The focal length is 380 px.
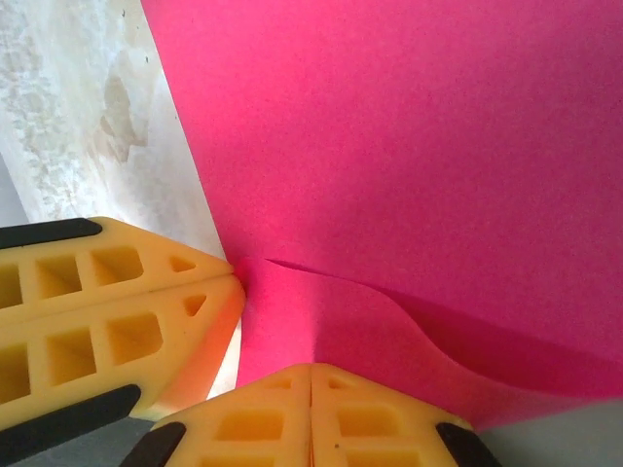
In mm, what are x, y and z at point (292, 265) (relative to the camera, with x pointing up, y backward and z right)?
(-6, -83, -4)

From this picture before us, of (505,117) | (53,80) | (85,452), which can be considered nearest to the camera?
(505,117)

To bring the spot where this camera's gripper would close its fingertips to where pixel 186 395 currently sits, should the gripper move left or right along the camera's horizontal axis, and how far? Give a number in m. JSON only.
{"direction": "left", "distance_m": 0.027}

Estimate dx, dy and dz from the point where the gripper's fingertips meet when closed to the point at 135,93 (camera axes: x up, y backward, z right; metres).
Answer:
(0.080, -0.024, -0.055)

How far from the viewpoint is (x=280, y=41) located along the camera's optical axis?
0.066m

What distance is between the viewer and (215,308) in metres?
0.086

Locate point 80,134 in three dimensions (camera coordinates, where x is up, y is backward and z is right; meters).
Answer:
(0.049, -0.181, -0.111)

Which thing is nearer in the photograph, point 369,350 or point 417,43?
point 417,43

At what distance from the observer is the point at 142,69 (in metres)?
0.109

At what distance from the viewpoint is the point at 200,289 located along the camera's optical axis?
3.42 inches

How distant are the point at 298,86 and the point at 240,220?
0.126 ft

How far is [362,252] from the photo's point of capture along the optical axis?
0.226 ft

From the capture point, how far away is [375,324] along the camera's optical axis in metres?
0.072

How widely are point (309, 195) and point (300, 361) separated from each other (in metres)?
0.042

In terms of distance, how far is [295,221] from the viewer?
0.255 ft

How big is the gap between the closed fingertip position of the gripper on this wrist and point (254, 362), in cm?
2.4

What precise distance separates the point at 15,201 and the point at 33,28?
0.455 meters

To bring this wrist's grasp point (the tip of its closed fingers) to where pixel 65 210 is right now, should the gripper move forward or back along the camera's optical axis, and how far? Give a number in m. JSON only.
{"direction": "forward", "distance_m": 0.185}

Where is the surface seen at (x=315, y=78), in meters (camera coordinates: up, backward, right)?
(0.026, -0.062, 0.001)

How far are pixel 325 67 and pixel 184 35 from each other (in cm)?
4.6

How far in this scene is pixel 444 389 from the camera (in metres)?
0.065

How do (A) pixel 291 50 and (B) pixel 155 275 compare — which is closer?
(A) pixel 291 50

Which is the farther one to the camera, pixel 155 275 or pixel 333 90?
pixel 155 275

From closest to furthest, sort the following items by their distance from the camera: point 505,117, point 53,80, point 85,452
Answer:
point 505,117 → point 85,452 → point 53,80

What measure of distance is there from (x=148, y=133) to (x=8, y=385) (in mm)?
79

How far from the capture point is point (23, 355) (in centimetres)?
6.8
